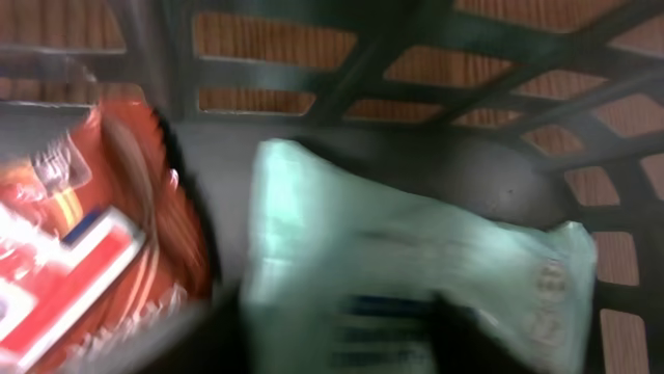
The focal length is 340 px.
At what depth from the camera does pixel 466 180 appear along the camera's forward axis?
0.431ft

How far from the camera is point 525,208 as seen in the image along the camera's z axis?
136mm

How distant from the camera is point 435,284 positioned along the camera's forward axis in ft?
0.344

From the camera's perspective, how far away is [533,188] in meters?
0.137

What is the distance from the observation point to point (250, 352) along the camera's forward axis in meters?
0.086

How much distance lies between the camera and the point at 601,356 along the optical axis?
131 mm

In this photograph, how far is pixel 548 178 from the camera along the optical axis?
0.446ft
